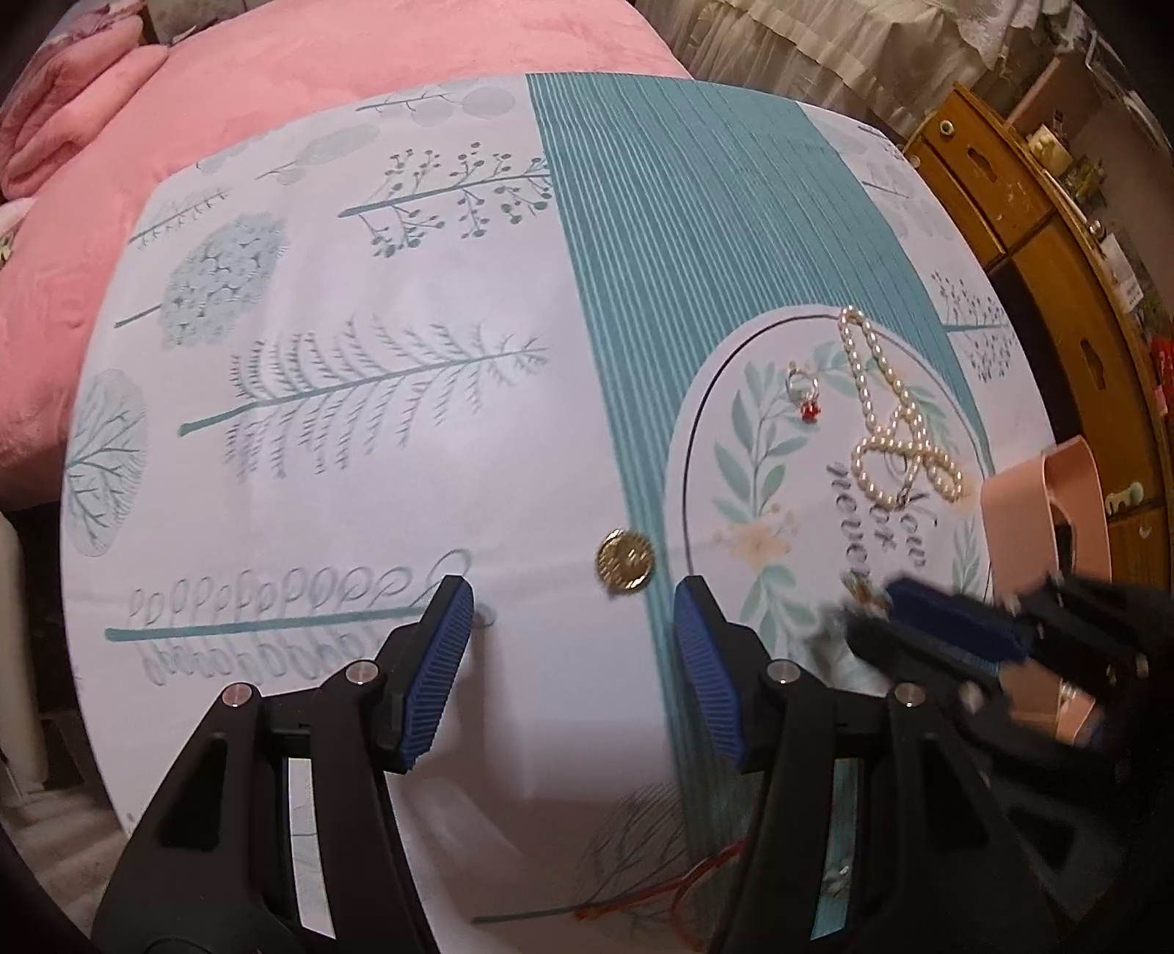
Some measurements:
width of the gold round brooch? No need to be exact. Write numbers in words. Two centimetres.
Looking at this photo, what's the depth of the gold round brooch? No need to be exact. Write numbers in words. Fifteen centimetres.
